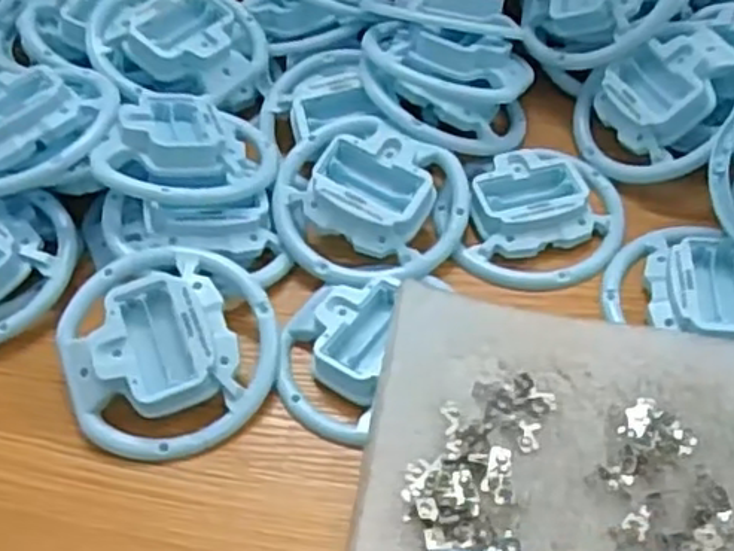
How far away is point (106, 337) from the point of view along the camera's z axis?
0.404 metres

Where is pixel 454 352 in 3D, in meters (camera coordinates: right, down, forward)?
(0.041, 0.036, 0.407)

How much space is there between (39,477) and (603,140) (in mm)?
351

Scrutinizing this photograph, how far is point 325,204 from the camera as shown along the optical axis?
0.454 meters

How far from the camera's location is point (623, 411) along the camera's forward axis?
0.394 m

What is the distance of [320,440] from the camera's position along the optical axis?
403mm

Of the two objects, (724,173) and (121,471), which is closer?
(121,471)

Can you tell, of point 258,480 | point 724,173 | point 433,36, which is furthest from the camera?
point 433,36

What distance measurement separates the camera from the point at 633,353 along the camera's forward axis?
40.8 cm

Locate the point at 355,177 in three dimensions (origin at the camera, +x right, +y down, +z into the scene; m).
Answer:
(-0.006, -0.052, 0.464)

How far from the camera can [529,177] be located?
0.479m

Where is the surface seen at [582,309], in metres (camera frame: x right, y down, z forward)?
(0.111, 0.017, 0.443)

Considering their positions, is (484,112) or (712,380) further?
(484,112)

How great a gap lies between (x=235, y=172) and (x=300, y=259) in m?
0.057

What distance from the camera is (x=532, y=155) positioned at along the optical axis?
485 mm

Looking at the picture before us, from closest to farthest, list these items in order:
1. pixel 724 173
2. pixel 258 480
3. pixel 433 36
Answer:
pixel 258 480 < pixel 724 173 < pixel 433 36

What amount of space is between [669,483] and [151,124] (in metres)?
0.310

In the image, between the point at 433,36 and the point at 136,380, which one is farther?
the point at 433,36

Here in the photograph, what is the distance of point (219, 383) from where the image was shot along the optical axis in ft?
1.330

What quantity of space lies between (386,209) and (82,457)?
0.188 meters

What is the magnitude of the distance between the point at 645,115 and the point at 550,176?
0.202 ft

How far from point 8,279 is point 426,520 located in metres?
0.243

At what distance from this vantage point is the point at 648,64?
0.494 m
